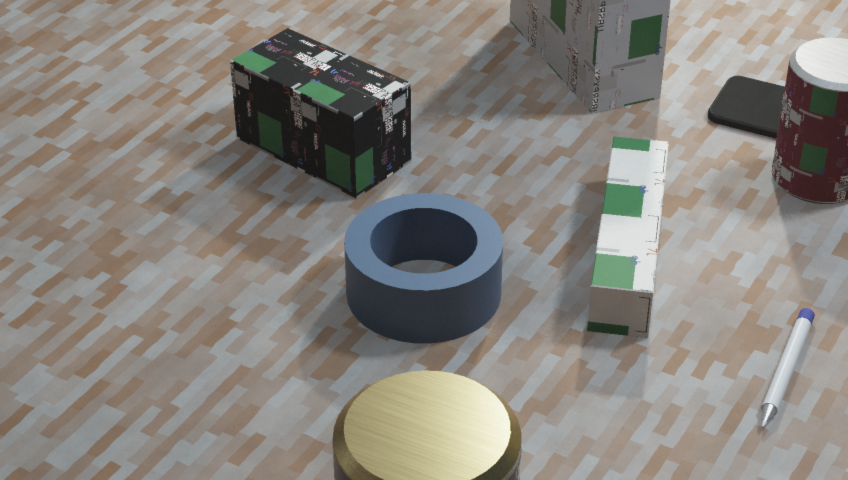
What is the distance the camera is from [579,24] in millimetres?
1312

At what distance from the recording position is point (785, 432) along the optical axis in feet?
3.385

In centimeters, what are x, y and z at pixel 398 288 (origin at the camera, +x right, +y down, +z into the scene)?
(-1.7, 3.3, 107.4)

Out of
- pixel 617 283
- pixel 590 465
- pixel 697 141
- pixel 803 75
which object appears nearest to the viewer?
pixel 590 465

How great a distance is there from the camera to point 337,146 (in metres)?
1.219

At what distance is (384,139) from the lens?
123.3cm

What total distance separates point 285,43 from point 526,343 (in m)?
0.342

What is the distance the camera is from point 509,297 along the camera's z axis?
3.743ft

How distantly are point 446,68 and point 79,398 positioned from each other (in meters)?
0.488

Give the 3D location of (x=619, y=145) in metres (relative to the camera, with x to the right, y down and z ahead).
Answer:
(0.151, -0.073, 1.220)

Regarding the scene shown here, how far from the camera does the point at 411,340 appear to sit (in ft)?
3.611

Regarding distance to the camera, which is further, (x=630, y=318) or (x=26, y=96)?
(x=26, y=96)

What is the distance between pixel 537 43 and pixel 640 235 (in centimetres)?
32.8

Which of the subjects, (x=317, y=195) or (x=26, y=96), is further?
(x=26, y=96)

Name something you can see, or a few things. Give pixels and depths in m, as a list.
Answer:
- pen (787, 364): 1.068 m

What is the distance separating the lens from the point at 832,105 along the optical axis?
3.843 ft

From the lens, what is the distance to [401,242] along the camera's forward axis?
1.161 metres
